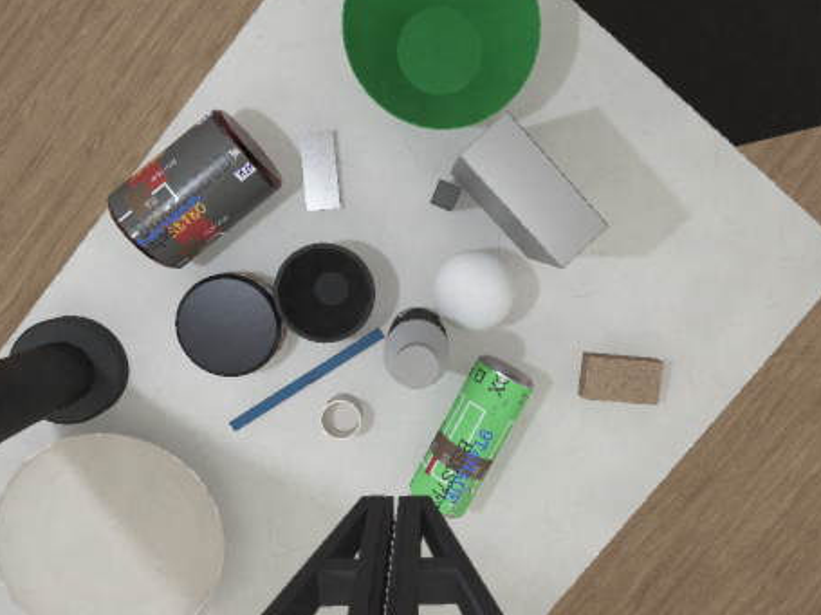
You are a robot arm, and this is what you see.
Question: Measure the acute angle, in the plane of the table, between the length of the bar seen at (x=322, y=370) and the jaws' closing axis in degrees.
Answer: Approximately 32 deg.

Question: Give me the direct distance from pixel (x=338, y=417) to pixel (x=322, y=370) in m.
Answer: Approximately 0.044 m.

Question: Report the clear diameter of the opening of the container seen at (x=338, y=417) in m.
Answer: Approximately 0.032 m.

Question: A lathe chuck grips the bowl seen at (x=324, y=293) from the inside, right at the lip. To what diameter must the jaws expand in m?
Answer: Approximately 0.073 m.

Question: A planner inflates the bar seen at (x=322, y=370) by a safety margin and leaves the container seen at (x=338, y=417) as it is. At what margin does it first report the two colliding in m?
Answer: Approximately 0.020 m.

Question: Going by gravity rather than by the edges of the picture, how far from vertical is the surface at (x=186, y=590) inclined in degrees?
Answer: Approximately 67 deg.

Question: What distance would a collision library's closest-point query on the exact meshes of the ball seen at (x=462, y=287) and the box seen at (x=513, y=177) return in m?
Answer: Approximately 0.019 m.

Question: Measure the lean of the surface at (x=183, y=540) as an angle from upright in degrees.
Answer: Approximately 90 deg.

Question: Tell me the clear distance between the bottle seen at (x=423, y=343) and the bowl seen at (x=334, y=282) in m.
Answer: Approximately 0.019 m.

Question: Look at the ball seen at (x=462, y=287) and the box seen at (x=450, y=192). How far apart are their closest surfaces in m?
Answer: Approximately 0.034 m.

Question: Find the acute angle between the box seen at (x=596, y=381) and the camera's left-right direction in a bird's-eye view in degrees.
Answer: Approximately 5 deg.

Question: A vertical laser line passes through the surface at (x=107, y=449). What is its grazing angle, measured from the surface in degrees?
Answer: Approximately 67 deg.

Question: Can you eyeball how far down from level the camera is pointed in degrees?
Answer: Approximately 83 deg.

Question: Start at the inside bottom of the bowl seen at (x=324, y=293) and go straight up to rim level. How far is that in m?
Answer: Approximately 0.039 m.

